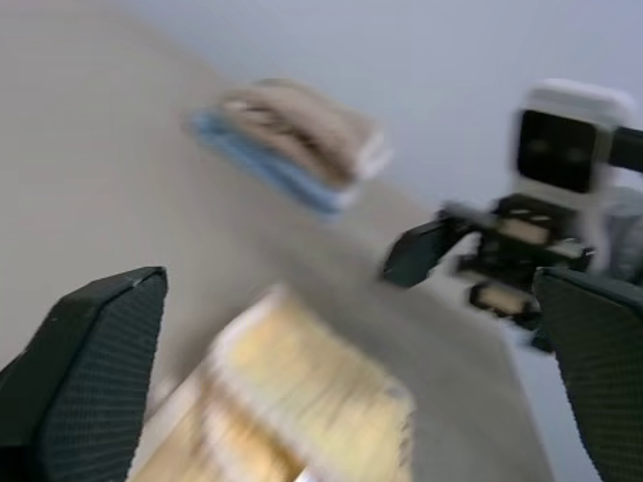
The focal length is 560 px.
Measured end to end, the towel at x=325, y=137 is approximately 13.7 cm.
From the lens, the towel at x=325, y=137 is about 46.5 cm away.
